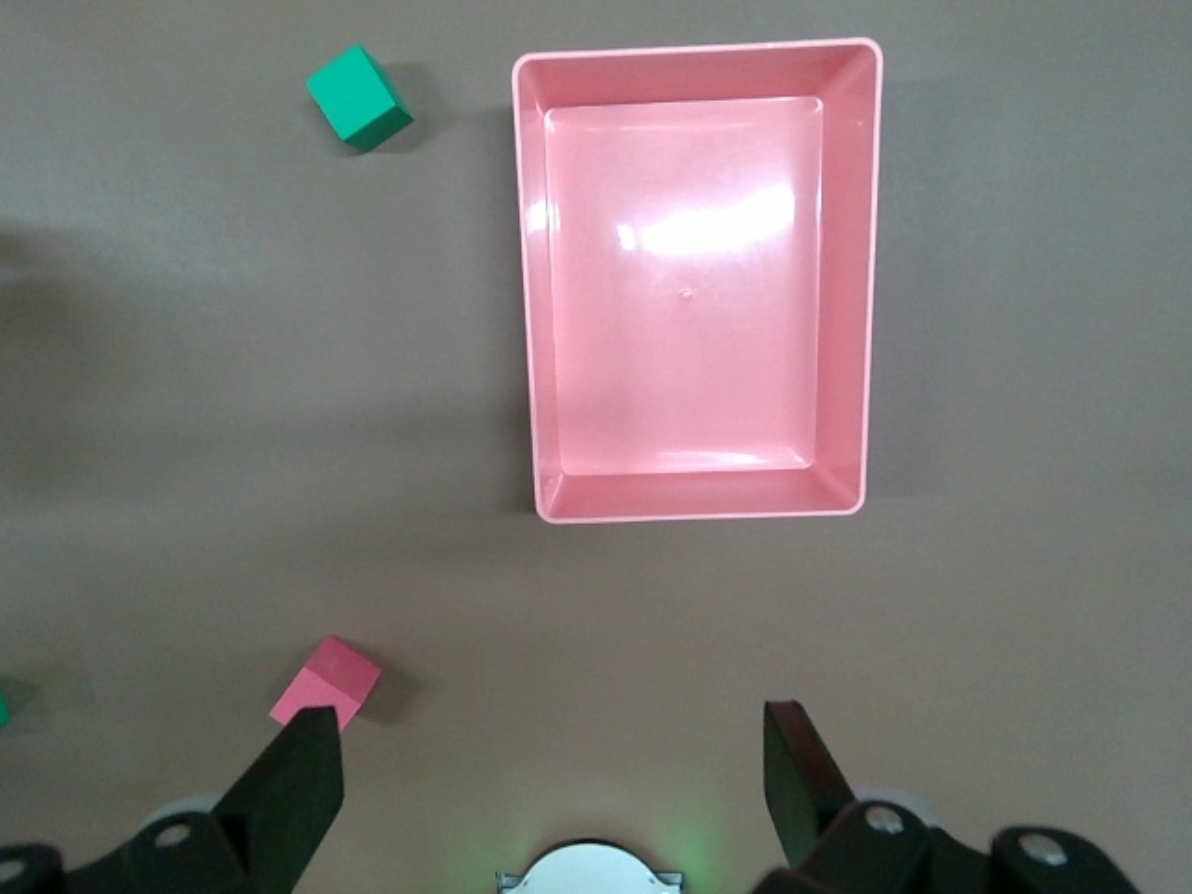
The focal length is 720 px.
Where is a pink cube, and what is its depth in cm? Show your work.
Position in the image: (338, 678)
Edge pixels: (298, 672), (354, 713)
Apparent size = √((354 - 298)² + (713 - 672)²) = 69 px
True size ≈ 6.0 cm
Depth = focal length × true size / apparent size = 720 × 6.0 / 69 = 62.6 cm
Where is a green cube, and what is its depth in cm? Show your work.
Position in the image: (354, 92)
Edge pixels: (328, 120), (388, 80)
Apparent size = √((388 - 328)² + (120 - 80)²) = 72 px
True size ≈ 5.4 cm
Depth = focal length × true size / apparent size = 720 × 5.4 / 72 = 54.0 cm
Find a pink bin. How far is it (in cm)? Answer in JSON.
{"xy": [697, 181], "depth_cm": 56.9}
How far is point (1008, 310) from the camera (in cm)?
58.3
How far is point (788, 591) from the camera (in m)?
0.65
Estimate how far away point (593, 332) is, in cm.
60.0
